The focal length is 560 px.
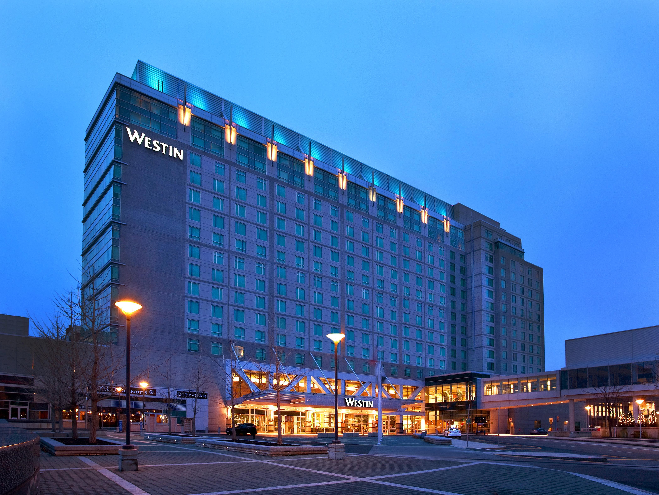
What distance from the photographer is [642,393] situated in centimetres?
6667

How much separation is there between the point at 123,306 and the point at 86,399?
18059 millimetres

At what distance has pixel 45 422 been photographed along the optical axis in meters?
61.6

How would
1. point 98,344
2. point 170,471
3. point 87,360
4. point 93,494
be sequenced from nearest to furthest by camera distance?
1. point 93,494
2. point 170,471
3. point 98,344
4. point 87,360

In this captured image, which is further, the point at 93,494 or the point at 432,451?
the point at 432,451

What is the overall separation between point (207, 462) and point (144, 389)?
4435cm

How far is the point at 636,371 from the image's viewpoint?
220 ft

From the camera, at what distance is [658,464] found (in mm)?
28687

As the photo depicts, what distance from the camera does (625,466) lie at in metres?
27.6

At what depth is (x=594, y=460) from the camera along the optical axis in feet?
99.8

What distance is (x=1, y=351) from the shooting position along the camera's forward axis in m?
65.0

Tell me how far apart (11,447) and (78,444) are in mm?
22639

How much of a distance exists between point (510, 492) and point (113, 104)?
69.1 meters

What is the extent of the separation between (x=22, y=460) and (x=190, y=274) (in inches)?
2627

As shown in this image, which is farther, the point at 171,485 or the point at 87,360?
the point at 87,360

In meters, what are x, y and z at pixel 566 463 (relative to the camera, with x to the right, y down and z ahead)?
(12.30, 11.20, 29.00)

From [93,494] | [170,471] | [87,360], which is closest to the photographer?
[93,494]

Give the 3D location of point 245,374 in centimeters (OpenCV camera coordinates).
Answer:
(-1116, 1685, 7417)

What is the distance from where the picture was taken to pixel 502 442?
52096 mm

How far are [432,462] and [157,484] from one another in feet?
48.9

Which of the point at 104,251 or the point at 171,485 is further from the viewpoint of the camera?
the point at 104,251

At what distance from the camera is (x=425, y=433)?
2845 inches

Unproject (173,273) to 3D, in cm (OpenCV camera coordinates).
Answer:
(-2005, 336, 7189)
